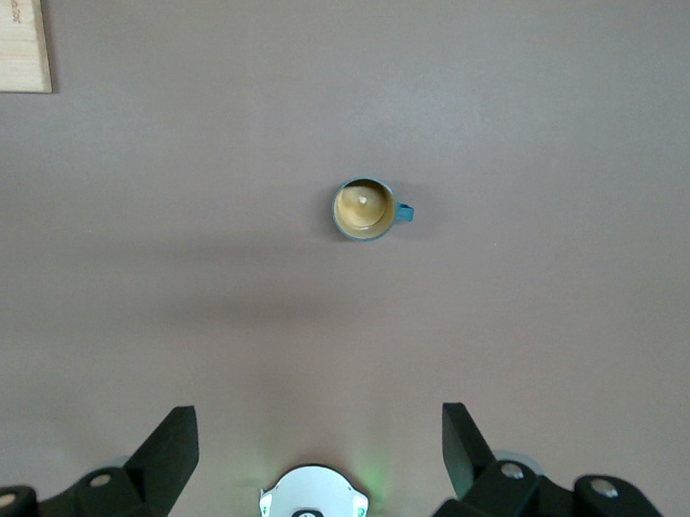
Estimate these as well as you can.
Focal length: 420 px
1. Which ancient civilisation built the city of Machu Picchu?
The Inca
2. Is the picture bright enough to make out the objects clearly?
Yes, it's well lit
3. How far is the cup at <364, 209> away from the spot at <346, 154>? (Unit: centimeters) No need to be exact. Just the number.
8
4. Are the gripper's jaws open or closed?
Wide open
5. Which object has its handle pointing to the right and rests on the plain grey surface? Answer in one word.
Mug
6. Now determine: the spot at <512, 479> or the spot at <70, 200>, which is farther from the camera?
spot at <70, 200>
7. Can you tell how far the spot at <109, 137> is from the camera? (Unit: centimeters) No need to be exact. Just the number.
60
